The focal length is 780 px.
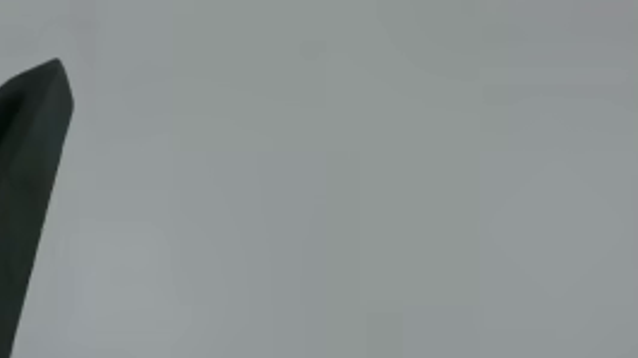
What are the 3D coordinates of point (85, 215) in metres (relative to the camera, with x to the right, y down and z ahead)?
(-0.087, 0.013, 0.289)

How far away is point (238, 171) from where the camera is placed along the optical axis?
29.9 cm

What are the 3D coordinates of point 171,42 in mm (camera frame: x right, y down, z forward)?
(-68, -63, 352)

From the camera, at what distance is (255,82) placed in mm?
331

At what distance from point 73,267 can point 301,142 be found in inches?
3.83

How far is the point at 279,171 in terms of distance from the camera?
0.979 feet

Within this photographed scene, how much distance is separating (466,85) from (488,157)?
42mm

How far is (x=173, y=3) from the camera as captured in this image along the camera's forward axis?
14.58 inches

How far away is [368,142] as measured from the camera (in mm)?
306

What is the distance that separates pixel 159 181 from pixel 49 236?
45 mm

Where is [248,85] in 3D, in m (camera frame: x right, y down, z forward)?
(-0.030, -0.041, 0.331)

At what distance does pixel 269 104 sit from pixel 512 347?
13.9 centimetres

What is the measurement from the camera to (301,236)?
10.95 inches

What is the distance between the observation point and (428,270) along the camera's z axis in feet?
0.876

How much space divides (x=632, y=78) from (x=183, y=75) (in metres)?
0.192

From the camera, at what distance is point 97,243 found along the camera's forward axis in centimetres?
27.9

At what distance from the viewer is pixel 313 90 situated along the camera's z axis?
0.328 meters

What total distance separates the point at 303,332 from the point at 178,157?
9.2cm
